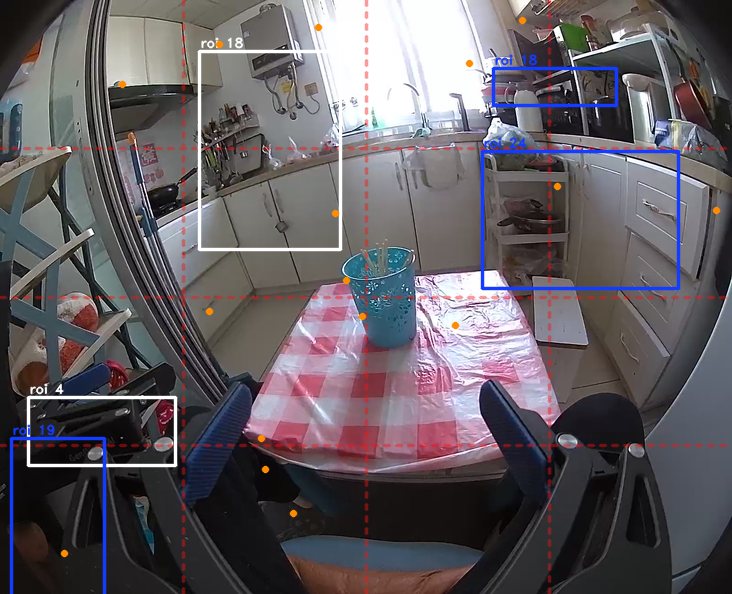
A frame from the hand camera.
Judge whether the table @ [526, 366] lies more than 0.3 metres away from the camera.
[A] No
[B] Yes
[B] Yes
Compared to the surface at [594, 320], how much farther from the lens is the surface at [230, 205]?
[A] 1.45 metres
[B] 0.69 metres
[B] 0.69 metres
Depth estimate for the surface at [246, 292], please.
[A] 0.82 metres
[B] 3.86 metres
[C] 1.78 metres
[C] 1.78 metres
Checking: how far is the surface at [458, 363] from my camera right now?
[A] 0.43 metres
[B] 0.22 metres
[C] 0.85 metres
[A] 0.43 metres
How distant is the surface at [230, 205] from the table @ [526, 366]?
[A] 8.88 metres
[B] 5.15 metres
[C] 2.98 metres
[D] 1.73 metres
[D] 1.73 metres
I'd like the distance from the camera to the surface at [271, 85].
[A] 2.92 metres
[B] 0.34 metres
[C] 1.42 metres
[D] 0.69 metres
[C] 1.42 metres
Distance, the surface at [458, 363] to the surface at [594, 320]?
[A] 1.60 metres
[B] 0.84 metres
[B] 0.84 metres
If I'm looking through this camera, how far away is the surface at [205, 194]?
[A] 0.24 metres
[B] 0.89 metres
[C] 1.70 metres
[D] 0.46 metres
[C] 1.70 metres
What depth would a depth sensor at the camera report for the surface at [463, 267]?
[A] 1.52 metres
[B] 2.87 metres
[A] 1.52 metres
